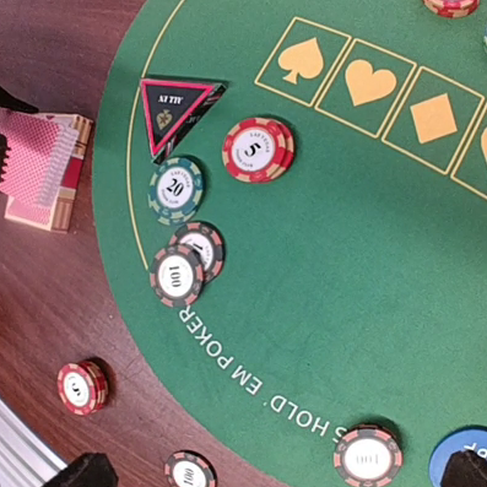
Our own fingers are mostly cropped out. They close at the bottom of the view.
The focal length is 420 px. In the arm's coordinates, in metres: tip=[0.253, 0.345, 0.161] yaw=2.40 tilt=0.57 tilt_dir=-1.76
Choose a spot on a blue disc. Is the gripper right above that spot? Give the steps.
Blue disc: at (485, 442)
Spot straight below the gripper: (358, 370)
Gap right in the picture: about 0.076 m
Gap up in the picture: about -0.044 m
Picture right, in the arm's axes = (cos(yaw), sin(yaw)) = (cos(2.40), sin(2.40)) = (-0.737, 0.675)
Picture up, in the arm's axes = (-sin(yaw), cos(yaw)) = (-0.675, -0.737)
Move = gap right * picture right + gap up * picture up = 0.076 * (-0.737, 0.675) + (-0.044) * (-0.675, -0.737) = (-0.026, 0.084) m
Target = tip + move = (0.253, 0.345) + (-0.026, 0.084) = (0.227, 0.429) m
Length of the move = sqrt((-0.026)^2 + 0.084^2) = 0.088 m
Lined up (within 0.02 m)? 0.088 >= 0.02, so no
